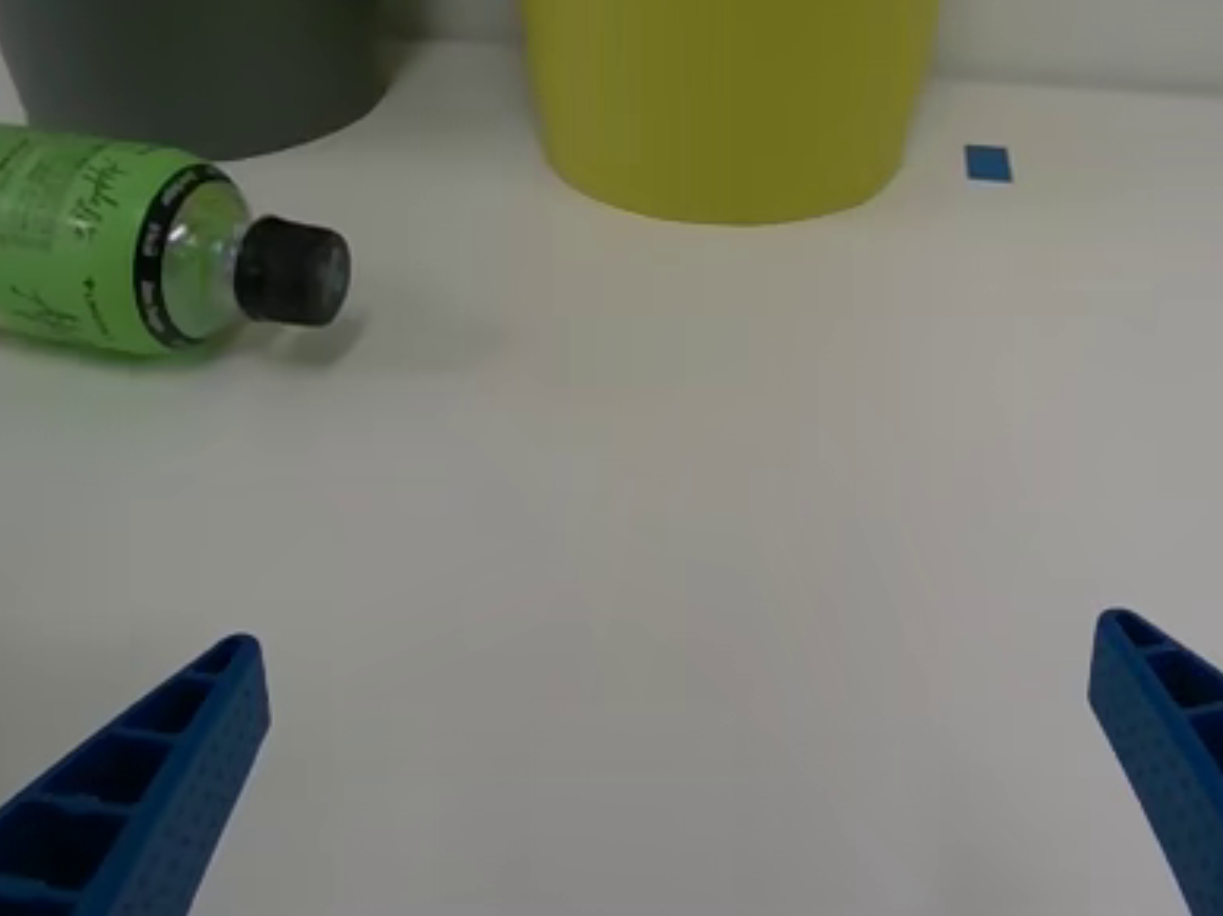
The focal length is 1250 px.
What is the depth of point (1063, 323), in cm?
42.5
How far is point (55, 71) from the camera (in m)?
0.488
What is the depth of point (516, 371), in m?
0.388
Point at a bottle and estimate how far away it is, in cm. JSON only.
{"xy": [4, 229], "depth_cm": 35.4}
